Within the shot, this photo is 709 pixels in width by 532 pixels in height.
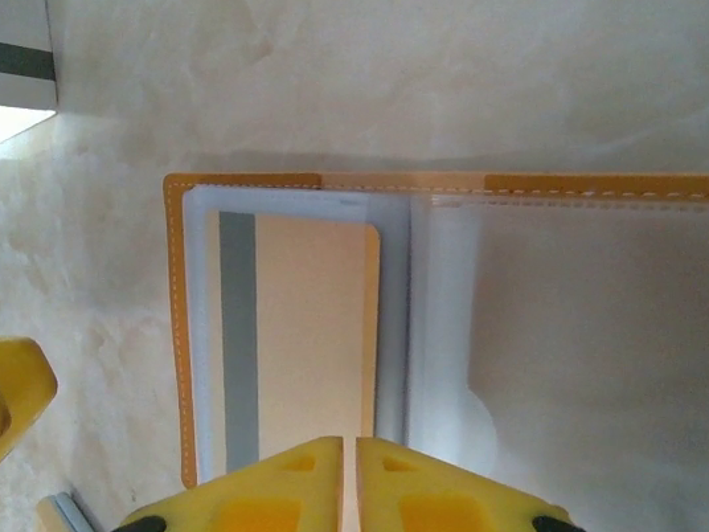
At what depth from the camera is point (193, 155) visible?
16.3 cm

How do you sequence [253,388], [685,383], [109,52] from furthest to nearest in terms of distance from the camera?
[109,52] > [253,388] > [685,383]

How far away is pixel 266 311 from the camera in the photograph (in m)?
0.130

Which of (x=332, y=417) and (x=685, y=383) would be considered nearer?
(x=685, y=383)

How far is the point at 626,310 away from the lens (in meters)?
0.090

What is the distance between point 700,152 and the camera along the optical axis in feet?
0.267

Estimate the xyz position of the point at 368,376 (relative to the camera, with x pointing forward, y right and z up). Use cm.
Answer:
(11.4, 0.3, -2.4)

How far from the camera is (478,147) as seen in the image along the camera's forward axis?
4.10 inches

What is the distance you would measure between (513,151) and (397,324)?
42mm

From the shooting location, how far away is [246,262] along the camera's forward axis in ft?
0.432

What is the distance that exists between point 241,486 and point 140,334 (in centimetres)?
14.1

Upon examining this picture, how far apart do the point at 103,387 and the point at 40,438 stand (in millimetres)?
92

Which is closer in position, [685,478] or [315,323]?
[685,478]

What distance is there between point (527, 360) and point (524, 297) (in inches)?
0.49

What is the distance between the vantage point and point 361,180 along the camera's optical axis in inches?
4.84

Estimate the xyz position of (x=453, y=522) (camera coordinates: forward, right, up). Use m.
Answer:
(0.072, 0.014, -0.035)

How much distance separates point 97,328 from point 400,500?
18.9 cm

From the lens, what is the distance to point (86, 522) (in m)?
0.242

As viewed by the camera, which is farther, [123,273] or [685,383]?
[123,273]

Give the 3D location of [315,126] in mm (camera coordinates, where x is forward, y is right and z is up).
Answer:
(130, -10, 35)

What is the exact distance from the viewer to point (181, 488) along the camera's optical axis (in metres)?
0.189

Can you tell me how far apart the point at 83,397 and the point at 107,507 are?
0.165 feet

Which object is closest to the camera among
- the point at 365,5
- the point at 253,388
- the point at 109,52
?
the point at 365,5
